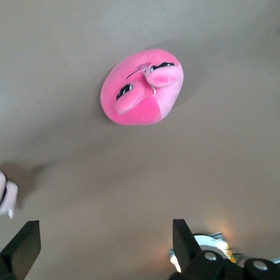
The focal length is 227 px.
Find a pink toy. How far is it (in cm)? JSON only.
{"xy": [140, 87], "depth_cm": 38.1}
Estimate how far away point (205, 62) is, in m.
0.533
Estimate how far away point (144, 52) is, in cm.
45.6
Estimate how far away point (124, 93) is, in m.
0.385
